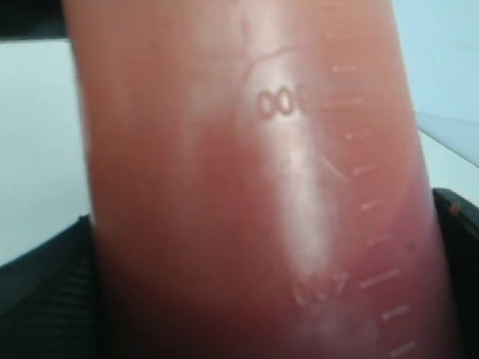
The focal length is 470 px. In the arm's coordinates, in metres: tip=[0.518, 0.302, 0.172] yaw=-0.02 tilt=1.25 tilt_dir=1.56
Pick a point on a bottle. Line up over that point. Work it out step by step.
Bottle: pixel (251, 163)
Going straight down, the gripper lands at: (286, 247)
Gap right in the picture ≈ -0.006 m
Gap up in the picture ≈ -0.018 m, after correcting for the viewing angle (in raw pixels, the point is above the landing spot)
Picture right, in the arm's axes = (cos(yaw), sin(yaw)) = (cos(-0.02), sin(-0.02)) = (1.000, -0.020)
Picture up, in the arm's axes = (-sin(yaw), cos(yaw)) = (0.020, 1.000)
Move = gap right × picture right + gap up × picture up = -0.006 × (1.000, -0.020) + (-0.018) × (0.020, 1.000) = (-0.006, -0.018) m
Target = tip + move = (0.518, 0.302) + (-0.006, -0.018) = (0.512, 0.284) m
Distance to move = √((-0.006)² + (-0.018)²) = 0.019 m
Already lined up (within 0.02 m)? 0.019 < 0.02, so yes
